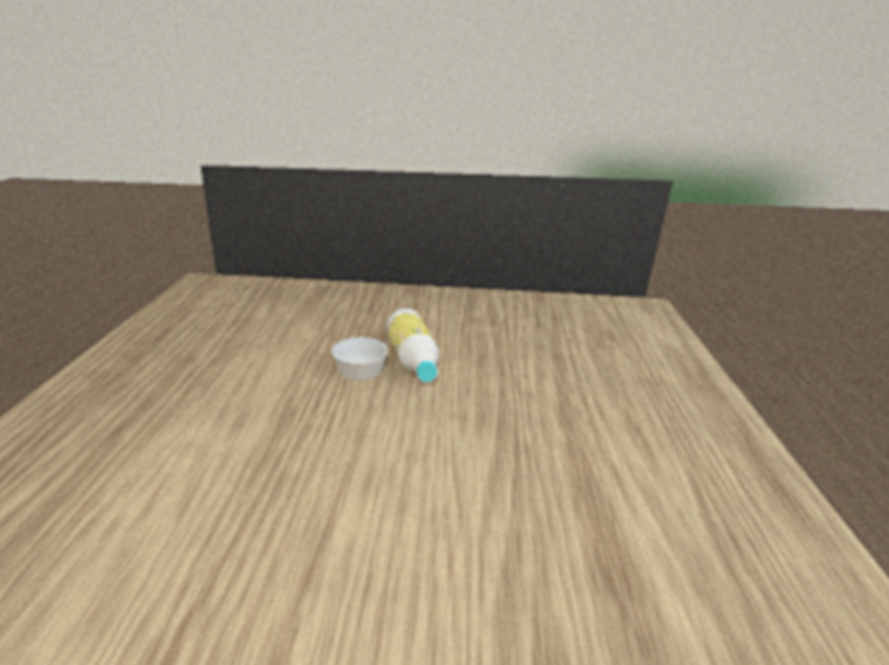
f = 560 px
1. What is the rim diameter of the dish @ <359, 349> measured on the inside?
About 8.2 cm
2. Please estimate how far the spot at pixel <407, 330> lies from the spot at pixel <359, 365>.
About 10.1 cm
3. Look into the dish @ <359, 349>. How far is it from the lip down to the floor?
About 2.7 cm
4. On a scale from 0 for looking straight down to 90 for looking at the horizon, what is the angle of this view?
About 64°
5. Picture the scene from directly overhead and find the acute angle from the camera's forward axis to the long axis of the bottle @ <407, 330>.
About 17°
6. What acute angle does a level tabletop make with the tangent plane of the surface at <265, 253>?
About 90°
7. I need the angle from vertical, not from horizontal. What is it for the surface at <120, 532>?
About 90°
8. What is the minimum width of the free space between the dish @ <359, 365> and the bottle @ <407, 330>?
About 1.6 cm
